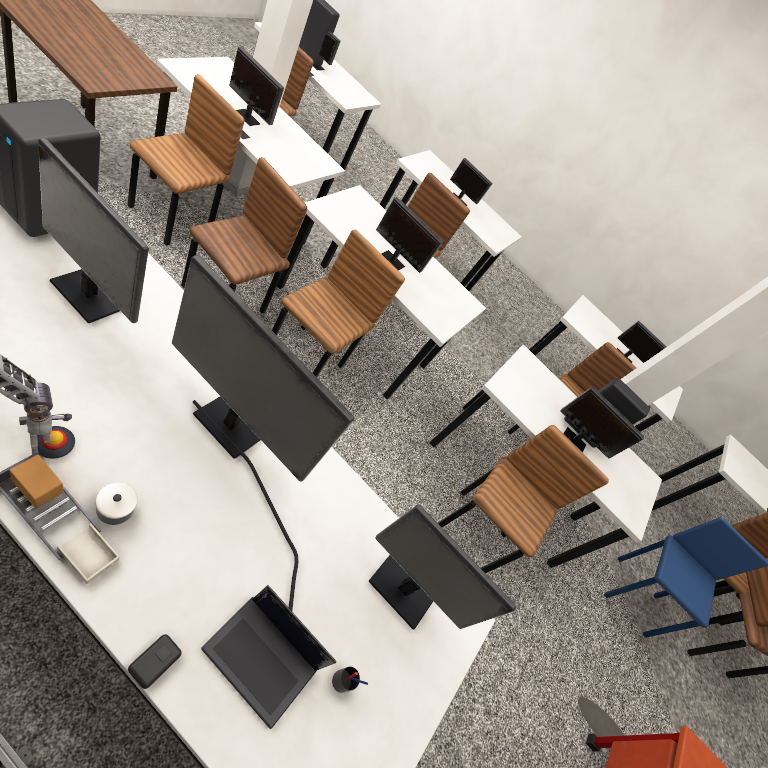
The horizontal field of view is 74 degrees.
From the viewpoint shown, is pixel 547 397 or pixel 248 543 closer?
pixel 248 543

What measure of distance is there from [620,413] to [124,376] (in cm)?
252.6

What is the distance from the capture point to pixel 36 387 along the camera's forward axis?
1.526 m

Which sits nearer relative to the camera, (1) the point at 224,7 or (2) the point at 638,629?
(2) the point at 638,629

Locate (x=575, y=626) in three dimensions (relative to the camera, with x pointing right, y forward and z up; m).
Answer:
(1.237, 3.304, -1.566)

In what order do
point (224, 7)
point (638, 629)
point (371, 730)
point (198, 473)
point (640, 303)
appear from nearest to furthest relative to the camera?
1. point (371, 730)
2. point (198, 473)
3. point (638, 629)
4. point (640, 303)
5. point (224, 7)

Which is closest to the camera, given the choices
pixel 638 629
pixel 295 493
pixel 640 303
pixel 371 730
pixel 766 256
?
pixel 371 730

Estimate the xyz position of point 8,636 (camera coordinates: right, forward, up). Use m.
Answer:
(-1.500, 2.044, -1.009)

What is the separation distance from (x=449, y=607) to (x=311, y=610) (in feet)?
1.688

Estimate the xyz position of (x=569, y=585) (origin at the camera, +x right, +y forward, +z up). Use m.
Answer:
(1.256, 3.464, -1.365)

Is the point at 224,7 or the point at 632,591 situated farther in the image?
the point at 224,7

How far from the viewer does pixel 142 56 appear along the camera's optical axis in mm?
3287

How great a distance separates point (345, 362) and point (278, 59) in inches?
79.63

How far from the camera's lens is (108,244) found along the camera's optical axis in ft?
6.072

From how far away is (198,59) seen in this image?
3560mm

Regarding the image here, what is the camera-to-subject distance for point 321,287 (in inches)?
126.24

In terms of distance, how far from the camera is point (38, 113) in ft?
6.427

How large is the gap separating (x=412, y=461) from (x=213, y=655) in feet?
6.435

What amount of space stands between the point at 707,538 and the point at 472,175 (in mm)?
3034

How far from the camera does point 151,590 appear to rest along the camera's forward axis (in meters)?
1.692

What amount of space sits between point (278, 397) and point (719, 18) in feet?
14.340

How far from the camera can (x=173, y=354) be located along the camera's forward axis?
2206 mm

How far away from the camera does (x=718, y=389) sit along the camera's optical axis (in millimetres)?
4919
